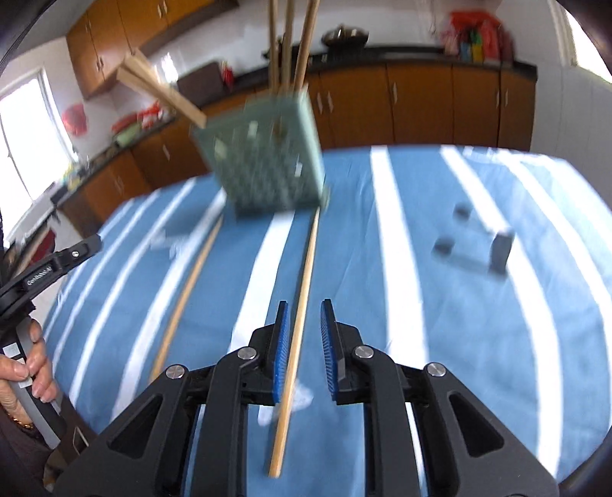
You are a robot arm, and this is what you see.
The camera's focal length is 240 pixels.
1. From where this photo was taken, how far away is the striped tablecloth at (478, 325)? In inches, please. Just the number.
6
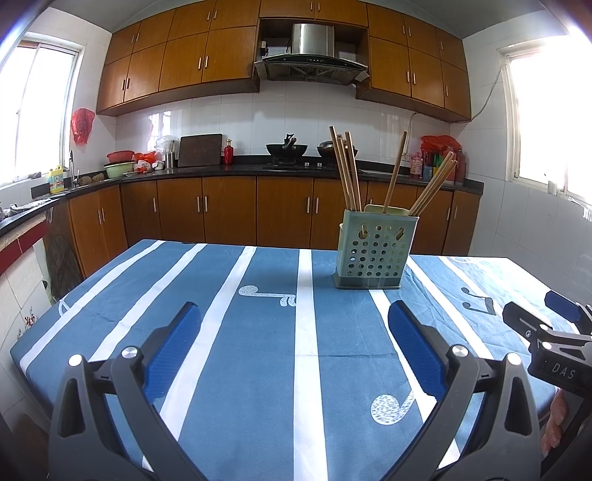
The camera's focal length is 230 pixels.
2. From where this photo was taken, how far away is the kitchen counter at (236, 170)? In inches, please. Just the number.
56
